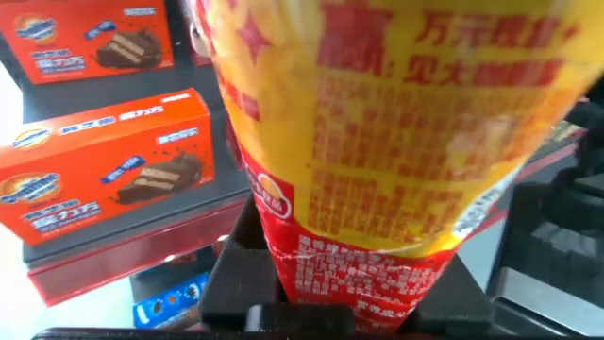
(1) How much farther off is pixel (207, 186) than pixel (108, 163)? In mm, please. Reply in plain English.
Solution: Around 74 mm, I think.
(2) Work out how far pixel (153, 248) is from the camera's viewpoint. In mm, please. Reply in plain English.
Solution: It's 306 mm away.
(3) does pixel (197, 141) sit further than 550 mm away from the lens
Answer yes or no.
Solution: no
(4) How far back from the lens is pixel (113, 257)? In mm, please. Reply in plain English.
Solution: Looks like 289 mm.
